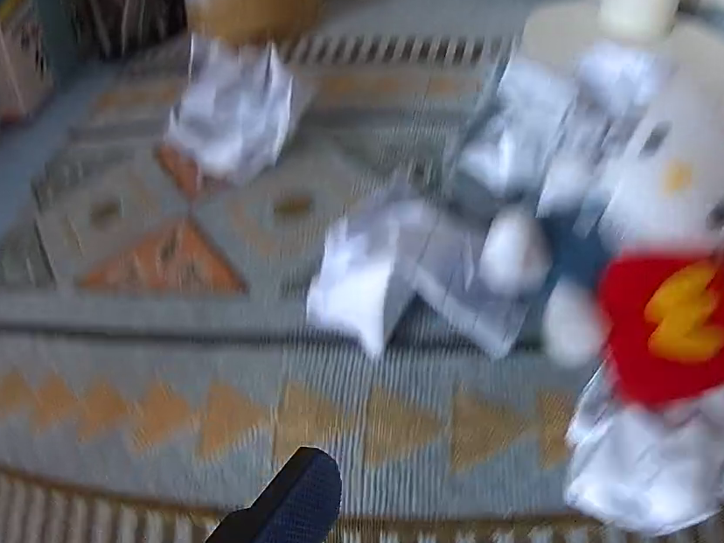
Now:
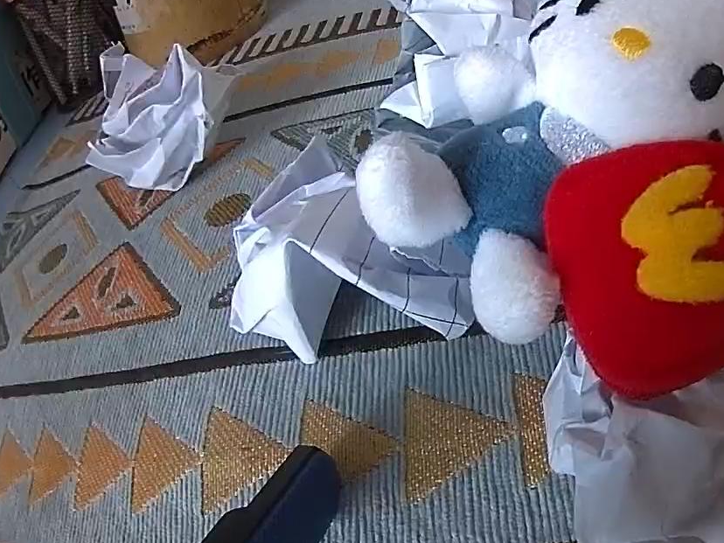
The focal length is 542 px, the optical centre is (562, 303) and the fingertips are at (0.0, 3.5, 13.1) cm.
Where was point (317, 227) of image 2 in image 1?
[417, 254]
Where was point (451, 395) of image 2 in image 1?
[491, 395]
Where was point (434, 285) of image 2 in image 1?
[494, 312]
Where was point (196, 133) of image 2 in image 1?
[276, 133]
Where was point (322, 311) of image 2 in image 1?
[395, 318]
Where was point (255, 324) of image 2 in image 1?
[334, 319]
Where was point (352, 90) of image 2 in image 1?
[406, 115]
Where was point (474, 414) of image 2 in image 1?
[508, 411]
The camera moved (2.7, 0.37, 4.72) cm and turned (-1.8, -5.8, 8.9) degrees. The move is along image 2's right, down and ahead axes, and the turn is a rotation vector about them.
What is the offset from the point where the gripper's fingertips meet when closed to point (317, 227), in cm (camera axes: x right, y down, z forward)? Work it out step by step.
In image 1: (417, 254)
Lens distortion: too large to triangulate
Estimated depth ≈ 11.8 cm
Right of the camera ≈ -5.8 cm
Down from the camera ≈ -1.8 cm
From the fingertips = (right, down, depth) - fingertips = (-5.8, -1.8, 11.8) - (0.0, 3.5, 13.1) = (-5.8, -5.3, -1.3) cm
Would closing now pinch that exact spot? no
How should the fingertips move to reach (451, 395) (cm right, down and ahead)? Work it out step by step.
In image 1: (491, 395)
Lens distortion: small
With the camera's turn undone = (491, 395) rotated by (1.8, 5.8, -8.9) degrees = (560, 383)
Disparity in x = 560 - 451 = 109 px
Pixels from centre = 560 - 562 = -2 px
Depth = (focal length * move right - pixels from centre * move ahead) / disparity = (542 * 2.7 - (-2) * 4.72) / 109 = (1463.4 - (-9.44)) / 109 = 1472.84 / 109 = 13.5 cm
Right of the camera = (x - centre x) * depth / focal length = (451 - 562) * 13.5 / 542 = -2.8 cm
Down from the camera = (y - centre y) * depth / focal length = (395 - 303) * 13.5 / 542 = 2.3 cm
From the fingertips = (right, down, depth) - fingertips = (-2.8, 2.3, 13.5) - (0.0, 3.5, 13.1) = (-2.8, -1.2, 0.4) cm
Would closing now pinch that exact spot? maybe
